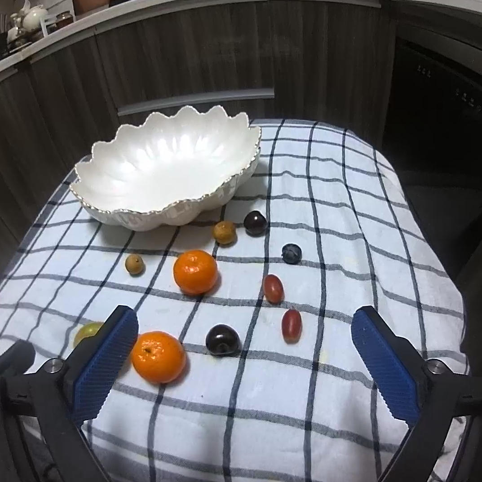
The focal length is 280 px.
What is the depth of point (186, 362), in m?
0.220
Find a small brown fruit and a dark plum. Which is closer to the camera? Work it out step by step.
Small brown fruit: pixel (134, 264), depth ≈ 29.0 cm
Dark plum: pixel (222, 339), depth ≈ 21.5 cm
Comparison: 21.5 < 29.0
Answer: dark plum
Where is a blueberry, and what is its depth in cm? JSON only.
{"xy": [292, 254], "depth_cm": 28.3}
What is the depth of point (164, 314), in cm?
25.9
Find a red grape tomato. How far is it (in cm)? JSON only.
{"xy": [290, 325], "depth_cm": 22.5}
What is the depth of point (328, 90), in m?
0.824
